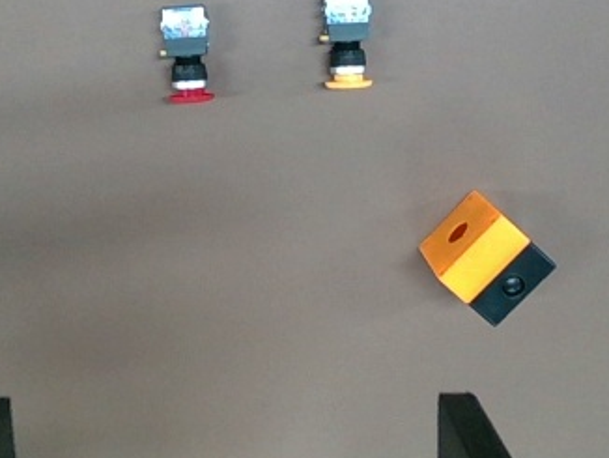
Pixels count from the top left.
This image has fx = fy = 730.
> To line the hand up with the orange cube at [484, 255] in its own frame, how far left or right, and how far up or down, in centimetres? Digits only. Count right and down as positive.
(18.1, 7.4)
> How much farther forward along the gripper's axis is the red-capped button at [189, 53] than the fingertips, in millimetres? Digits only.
425
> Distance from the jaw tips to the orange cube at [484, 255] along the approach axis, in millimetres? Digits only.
397
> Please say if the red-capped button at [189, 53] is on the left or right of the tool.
left
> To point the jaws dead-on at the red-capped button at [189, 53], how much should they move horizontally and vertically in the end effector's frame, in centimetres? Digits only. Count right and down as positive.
(-5.2, -8.4)
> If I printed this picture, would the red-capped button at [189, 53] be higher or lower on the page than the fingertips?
higher
